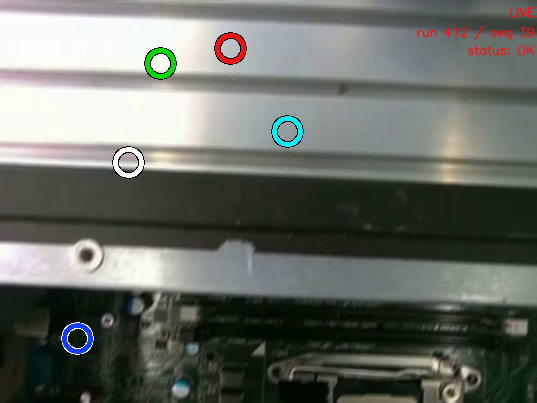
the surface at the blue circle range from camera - 0.214 metres
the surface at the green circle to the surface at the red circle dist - 0.039 metres
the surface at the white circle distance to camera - 0.244 metres
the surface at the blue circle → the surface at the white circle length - 0.093 metres
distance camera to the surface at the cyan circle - 0.248 metres
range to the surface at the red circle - 0.251 metres
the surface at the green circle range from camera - 0.250 metres
